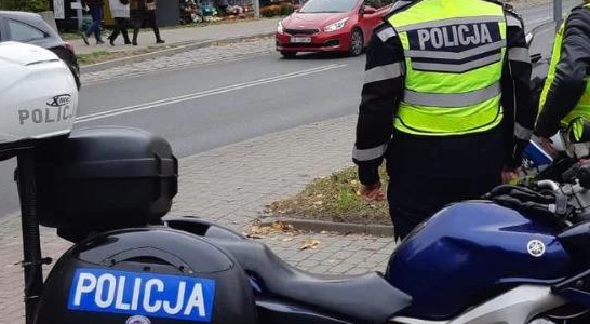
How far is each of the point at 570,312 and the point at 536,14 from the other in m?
34.9

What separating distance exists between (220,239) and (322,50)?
18.6m

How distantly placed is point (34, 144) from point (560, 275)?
1627 millimetres

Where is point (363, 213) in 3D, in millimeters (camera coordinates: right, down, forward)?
(503, 373, 7514)

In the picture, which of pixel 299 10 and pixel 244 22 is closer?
pixel 299 10

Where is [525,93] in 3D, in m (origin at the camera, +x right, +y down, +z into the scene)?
(0.97, -0.29, 4.28)

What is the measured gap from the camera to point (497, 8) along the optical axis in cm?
424

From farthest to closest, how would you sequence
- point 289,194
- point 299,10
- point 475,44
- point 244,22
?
point 244,22, point 299,10, point 289,194, point 475,44

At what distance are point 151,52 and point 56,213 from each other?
68.9ft

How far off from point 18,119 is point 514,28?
2119 mm

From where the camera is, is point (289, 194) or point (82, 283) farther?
point (289, 194)

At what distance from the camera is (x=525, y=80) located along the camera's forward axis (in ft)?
13.9

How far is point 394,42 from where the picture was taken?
4.07 metres

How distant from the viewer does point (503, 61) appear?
420cm

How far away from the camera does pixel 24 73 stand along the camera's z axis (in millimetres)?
3122

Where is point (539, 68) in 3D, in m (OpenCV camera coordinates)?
(2.03, -0.77, 8.38)

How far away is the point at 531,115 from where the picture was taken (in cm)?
432

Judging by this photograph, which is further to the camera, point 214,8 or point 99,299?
point 214,8

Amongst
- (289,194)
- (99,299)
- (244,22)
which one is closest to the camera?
(99,299)

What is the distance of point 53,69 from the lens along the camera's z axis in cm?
320

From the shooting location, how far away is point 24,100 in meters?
3.08

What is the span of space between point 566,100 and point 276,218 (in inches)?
131

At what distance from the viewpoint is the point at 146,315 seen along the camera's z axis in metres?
2.94
